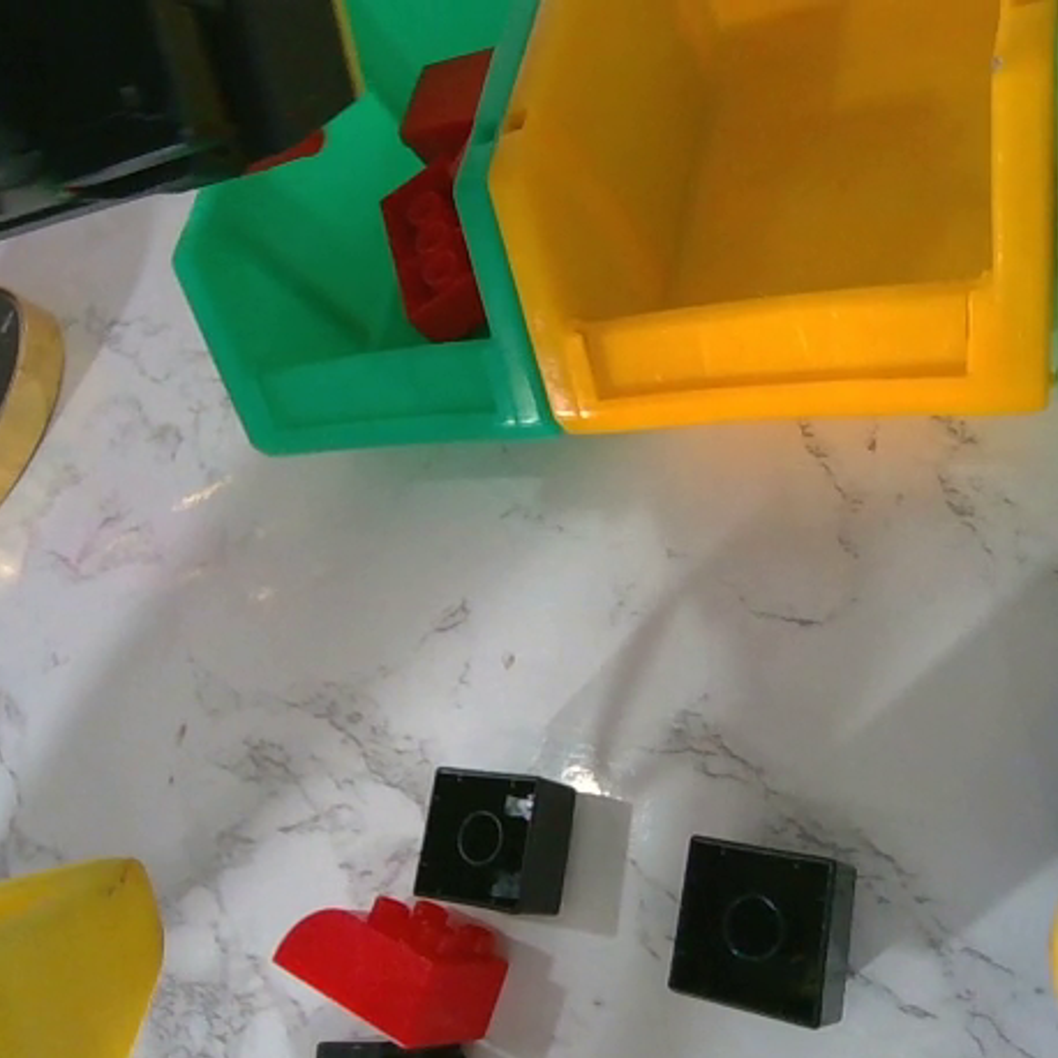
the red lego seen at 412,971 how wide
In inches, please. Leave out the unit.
1.2
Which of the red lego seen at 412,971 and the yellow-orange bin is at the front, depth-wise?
red lego
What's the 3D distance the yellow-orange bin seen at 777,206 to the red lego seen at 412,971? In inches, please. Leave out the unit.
9.0
